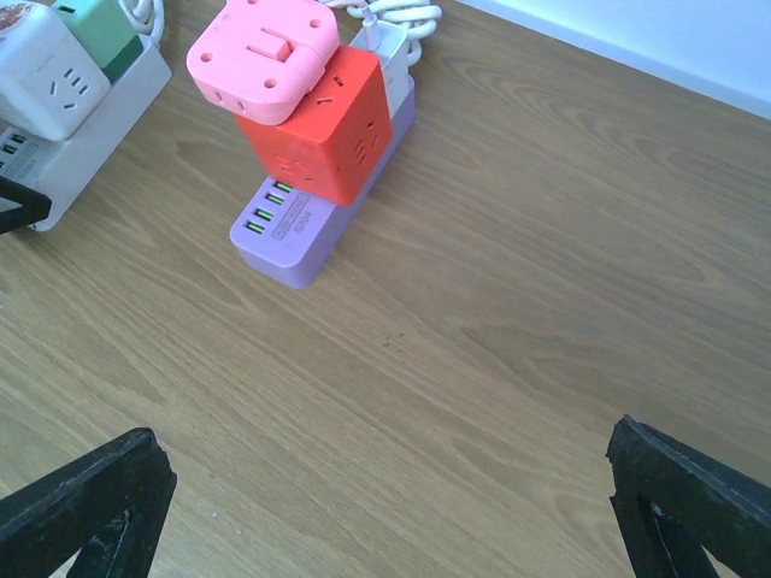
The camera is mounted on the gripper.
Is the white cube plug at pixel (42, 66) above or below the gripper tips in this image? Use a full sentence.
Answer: The white cube plug at pixel (42, 66) appears above the gripper tips in the image.
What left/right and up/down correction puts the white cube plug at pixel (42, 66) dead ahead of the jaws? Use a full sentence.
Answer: Along its own axes, the gripper should go toward the white cube plug at pixel (42, 66) by 19.6 cm to the left and 6.9 cm up.
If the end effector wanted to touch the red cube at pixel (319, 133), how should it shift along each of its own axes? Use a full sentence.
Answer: Measured from the fingertips in the gripper frame, the red cube at pixel (319, 133) lies 3.2 cm to the left, 4.1 cm up and 15.9 cm forward.
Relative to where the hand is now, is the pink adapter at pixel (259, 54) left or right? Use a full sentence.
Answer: The side of the gripper that the pink adapter at pixel (259, 54) is on is the left.
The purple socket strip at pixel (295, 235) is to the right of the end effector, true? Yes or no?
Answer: No.
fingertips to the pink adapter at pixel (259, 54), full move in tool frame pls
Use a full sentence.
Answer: The fingertips will meet the pink adapter at pixel (259, 54) after a gripper-frame move of 6.0 cm to the left, 7.4 cm up and 17.2 cm forward.
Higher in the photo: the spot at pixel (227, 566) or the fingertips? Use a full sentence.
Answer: The fingertips are higher in the photo.
